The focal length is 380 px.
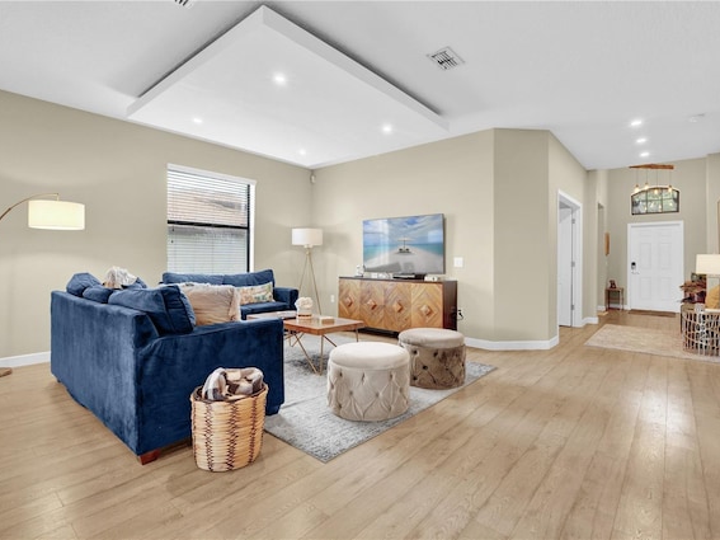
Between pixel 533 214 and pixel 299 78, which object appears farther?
pixel 533 214

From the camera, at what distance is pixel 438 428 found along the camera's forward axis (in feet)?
8.06

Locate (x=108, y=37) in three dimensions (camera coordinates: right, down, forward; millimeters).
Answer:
(-1880, -1745, 2930)

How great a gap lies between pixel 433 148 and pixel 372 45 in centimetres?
250

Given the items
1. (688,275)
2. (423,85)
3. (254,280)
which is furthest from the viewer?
(688,275)

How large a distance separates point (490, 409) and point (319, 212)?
488 cm

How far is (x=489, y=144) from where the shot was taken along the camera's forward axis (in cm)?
466

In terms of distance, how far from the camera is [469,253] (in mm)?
4902

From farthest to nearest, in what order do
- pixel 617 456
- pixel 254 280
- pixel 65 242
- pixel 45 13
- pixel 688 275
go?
pixel 688 275
pixel 254 280
pixel 65 242
pixel 45 13
pixel 617 456

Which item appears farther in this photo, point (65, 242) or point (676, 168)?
point (676, 168)

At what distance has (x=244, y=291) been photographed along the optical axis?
17.0 feet

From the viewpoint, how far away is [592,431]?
94.0 inches

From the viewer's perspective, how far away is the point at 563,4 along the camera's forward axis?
2.35 m

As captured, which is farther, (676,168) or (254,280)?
(676,168)

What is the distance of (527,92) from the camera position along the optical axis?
3.58m

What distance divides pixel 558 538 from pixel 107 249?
5.04 m

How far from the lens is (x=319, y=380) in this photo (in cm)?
344

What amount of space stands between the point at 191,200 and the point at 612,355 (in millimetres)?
5799

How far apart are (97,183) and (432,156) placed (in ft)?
13.6

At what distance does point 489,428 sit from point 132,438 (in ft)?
6.89

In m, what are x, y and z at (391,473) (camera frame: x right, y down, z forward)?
(0.17, 1.05, 1.95)

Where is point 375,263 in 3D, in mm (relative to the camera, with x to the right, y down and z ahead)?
(248, -100, 5905)

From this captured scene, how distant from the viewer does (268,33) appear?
2.55 meters
